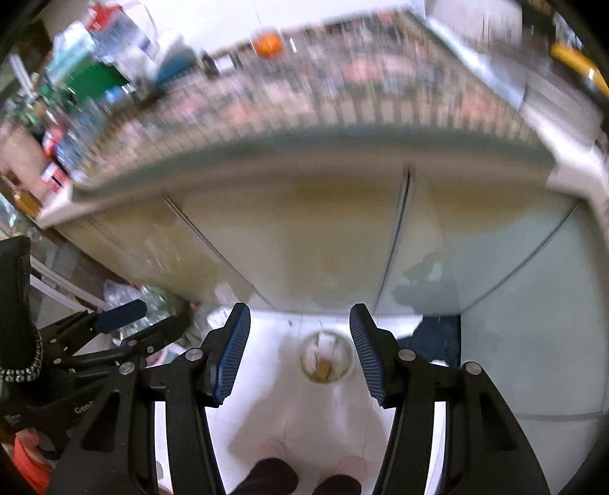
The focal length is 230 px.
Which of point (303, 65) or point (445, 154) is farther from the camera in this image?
point (303, 65)

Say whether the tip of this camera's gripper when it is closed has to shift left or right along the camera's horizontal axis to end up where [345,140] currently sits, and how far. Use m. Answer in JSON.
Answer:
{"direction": "right", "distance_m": 0.037}

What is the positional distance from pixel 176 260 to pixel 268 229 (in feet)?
1.00

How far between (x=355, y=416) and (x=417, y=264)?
583mm

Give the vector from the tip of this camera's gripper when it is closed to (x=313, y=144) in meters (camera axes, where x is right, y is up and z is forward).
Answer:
(0.010, 0.129, 0.059)

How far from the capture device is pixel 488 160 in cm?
15.1

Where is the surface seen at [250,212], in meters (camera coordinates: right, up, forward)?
(-0.070, 0.052, 0.311)

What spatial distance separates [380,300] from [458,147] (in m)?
0.50

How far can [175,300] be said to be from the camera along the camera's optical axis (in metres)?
0.77

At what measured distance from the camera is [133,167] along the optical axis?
0.779 feet

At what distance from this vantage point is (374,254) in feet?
1.24

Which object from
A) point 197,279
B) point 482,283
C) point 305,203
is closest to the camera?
point 305,203

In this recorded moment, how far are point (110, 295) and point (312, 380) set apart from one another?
83.1 cm

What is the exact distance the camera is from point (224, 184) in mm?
259

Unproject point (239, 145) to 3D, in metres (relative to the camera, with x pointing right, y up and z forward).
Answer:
(-0.059, 0.101, 0.202)

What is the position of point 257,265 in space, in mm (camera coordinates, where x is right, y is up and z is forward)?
(-90, -32, 474)

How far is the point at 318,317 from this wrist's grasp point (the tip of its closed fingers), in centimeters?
73.5

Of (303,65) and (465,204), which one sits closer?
(465,204)

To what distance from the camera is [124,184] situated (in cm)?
24.6

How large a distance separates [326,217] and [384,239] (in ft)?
0.33

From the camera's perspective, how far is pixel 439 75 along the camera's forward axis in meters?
0.21

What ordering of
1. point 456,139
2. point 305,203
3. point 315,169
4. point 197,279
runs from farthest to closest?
point 197,279
point 305,203
point 315,169
point 456,139

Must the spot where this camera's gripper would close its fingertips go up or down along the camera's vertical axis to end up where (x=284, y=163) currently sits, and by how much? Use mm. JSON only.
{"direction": "up", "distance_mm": 119}

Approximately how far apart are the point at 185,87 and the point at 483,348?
3.273 feet

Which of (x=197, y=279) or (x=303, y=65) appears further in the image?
(x=197, y=279)

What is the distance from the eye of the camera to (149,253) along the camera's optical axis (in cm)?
49.3

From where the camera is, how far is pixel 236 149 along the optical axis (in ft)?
0.67
